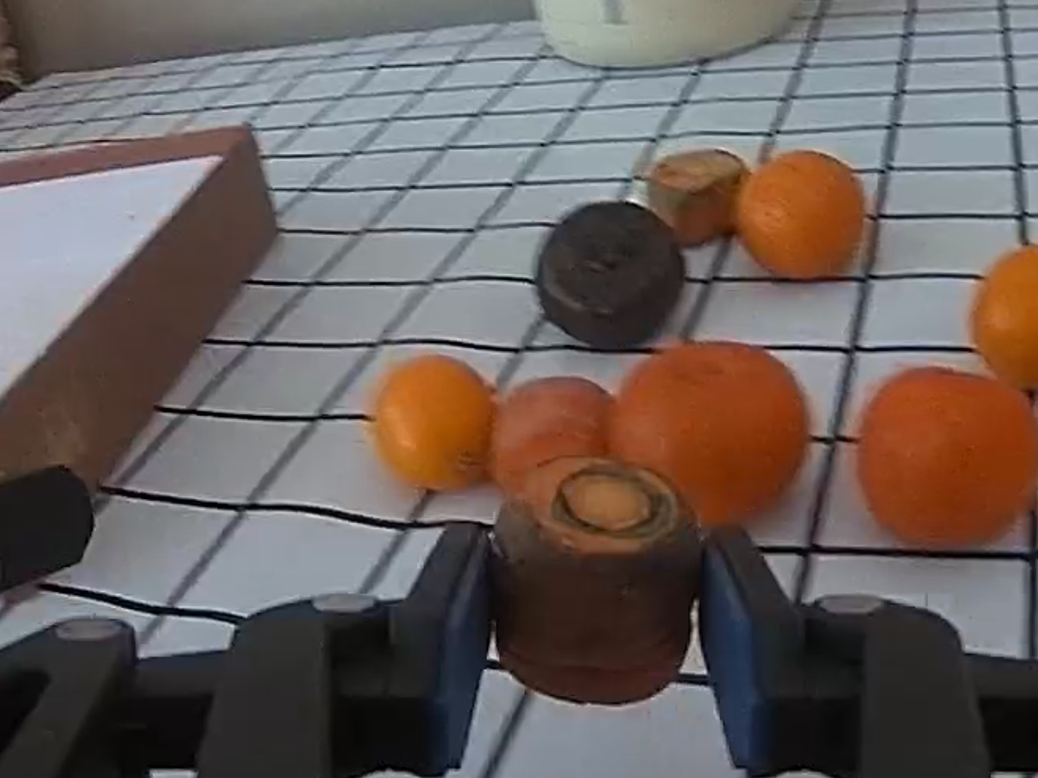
[request] Tell me: the dark round fruit @ (611, 270) or the brown carrot stump @ (604, 547), which is nearer the camera?
[reply] brown carrot stump
[request] Is the dark round fruit @ (611, 270) small enough across to fit a 2 cm opening? True or false?
[reply] false
[request] what is distance between the brown carrot stump @ (604, 547) and the dark round fruit @ (611, 270)
(in cm) Just the number.
[reply] 19.5
